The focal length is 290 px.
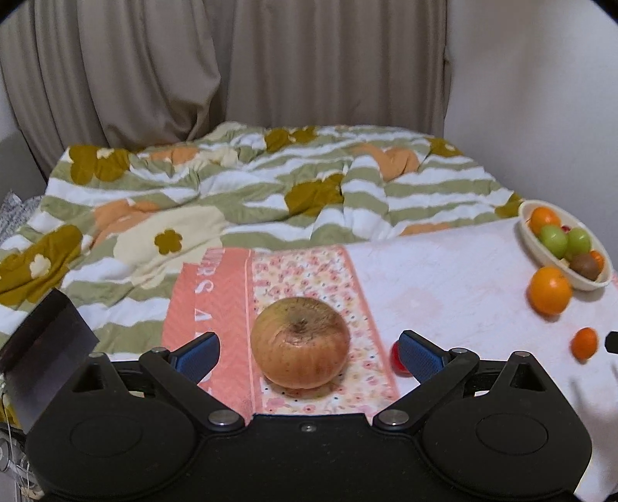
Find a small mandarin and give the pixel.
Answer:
[584,343]

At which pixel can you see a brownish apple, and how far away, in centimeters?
(300, 343), 18.1 centimeters

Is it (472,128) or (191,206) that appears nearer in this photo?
(191,206)

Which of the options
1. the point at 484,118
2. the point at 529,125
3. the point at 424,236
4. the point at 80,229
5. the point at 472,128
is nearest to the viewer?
the point at 424,236

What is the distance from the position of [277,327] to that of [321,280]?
118mm

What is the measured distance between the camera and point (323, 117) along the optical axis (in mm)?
1280

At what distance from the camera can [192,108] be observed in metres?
0.998

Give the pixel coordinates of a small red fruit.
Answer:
[395,361]

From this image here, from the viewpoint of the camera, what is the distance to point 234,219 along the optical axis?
26.25 inches

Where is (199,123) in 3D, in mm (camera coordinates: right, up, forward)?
(-478, 628, 1069)

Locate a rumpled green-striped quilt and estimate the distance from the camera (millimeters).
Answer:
(232, 193), 750 millimeters

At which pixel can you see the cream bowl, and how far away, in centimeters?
(541, 247), 28.9 centimeters

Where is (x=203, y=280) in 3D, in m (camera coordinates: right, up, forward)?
(-0.112, -0.012, 0.290)

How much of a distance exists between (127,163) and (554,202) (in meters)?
1.460

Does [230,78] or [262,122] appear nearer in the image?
[230,78]

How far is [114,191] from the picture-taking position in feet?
2.331

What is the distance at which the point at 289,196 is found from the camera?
72.8 cm

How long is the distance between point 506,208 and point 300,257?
615 millimetres

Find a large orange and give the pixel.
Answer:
(549, 290)

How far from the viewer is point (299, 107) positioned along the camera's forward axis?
1.228 meters

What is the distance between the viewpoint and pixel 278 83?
112.4 centimetres

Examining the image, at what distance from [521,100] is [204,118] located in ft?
4.254

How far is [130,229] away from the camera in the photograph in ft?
1.973
